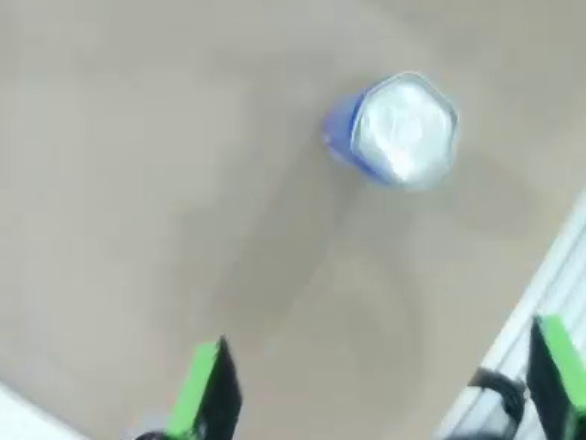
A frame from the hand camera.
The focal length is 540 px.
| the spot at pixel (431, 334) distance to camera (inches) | 15.8 |
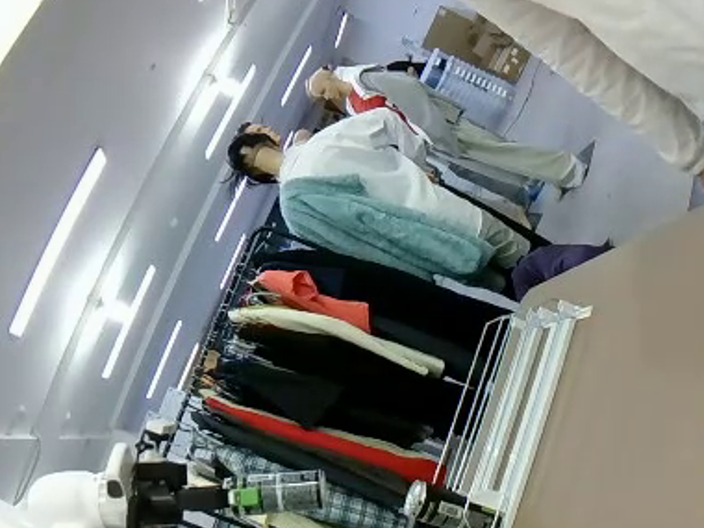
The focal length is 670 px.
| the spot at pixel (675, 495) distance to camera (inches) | 22.3 |
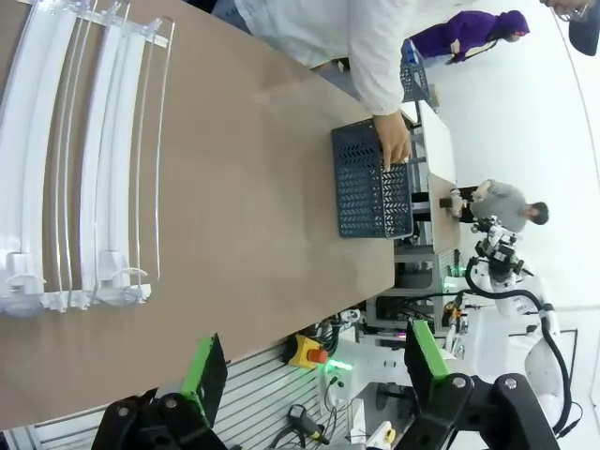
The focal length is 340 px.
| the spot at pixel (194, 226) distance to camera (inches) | 19.2 |
